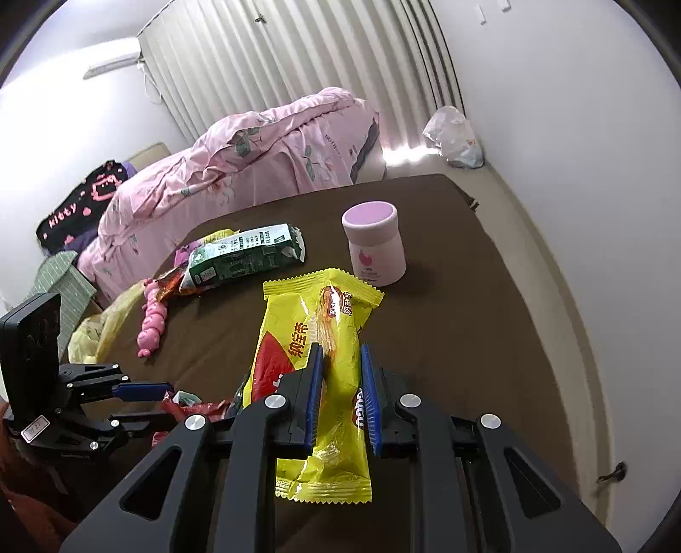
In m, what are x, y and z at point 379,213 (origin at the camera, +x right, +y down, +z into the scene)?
(0.033, -0.063, 0.222)

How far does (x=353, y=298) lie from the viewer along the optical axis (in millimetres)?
148

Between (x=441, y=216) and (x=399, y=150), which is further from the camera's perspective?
(x=399, y=150)

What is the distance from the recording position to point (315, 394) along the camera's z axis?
0.272 ft

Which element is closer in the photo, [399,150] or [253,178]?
[253,178]

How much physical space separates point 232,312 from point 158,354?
0.364 ft

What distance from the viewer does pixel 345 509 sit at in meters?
0.110

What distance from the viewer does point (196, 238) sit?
0.490m

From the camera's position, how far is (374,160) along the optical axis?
1417 mm

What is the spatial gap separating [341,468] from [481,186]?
157.4 centimetres

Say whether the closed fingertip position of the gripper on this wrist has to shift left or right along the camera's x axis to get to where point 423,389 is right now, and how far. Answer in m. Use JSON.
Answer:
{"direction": "right", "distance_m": 0.054}

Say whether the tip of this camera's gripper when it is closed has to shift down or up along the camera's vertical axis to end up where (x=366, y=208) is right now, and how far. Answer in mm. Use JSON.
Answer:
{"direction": "up", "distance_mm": 108}

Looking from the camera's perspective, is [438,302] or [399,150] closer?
[438,302]

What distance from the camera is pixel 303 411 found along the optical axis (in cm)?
7.3

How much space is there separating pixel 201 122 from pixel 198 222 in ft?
7.753

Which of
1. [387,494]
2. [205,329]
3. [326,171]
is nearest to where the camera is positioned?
[387,494]

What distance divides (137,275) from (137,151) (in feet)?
6.142

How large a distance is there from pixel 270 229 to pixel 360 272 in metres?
0.154

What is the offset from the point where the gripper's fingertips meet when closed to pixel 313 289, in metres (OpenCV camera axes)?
(-0.017, -0.034, 0.020)

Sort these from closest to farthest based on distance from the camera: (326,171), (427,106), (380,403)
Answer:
(380,403)
(326,171)
(427,106)

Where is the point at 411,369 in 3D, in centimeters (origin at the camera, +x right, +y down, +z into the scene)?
(5.0, 5.9, 17.6)

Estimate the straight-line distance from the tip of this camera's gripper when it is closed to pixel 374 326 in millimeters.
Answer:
89

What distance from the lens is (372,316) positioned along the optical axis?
0.731ft

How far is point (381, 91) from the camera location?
169.6cm

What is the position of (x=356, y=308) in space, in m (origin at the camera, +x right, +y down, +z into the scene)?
(0.009, 0.013, 0.149)

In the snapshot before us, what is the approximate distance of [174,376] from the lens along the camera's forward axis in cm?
22.0

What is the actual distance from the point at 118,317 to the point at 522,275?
3.589ft
